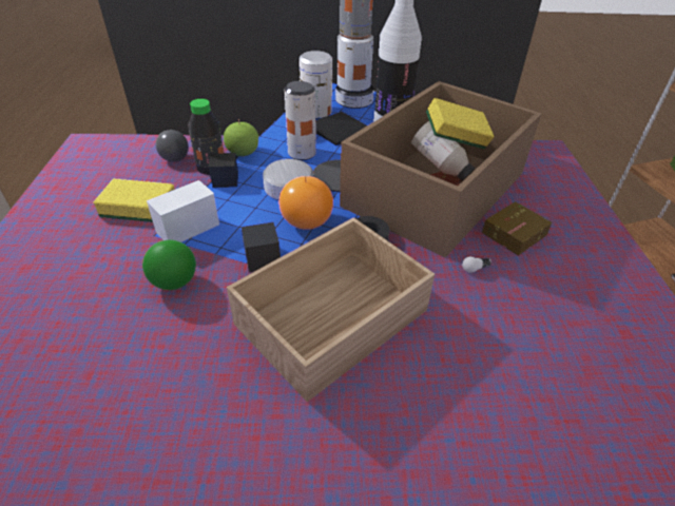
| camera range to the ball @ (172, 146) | 86 centimetres. |
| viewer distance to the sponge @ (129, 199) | 76 centimetres. |
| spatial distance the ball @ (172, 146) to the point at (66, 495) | 58 centimetres. |
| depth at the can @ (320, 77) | 97 centimetres. |
